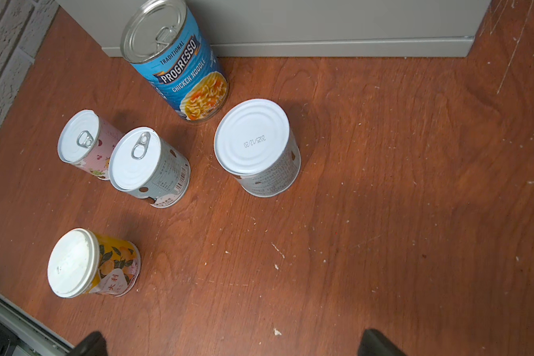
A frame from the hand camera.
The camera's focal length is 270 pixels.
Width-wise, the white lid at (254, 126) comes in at 75 mm.
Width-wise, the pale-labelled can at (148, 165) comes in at 67 mm.
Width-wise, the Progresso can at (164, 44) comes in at 78 mm.
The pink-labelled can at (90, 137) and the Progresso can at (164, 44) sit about 161 mm from each other.
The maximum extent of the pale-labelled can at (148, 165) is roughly 95 mm.
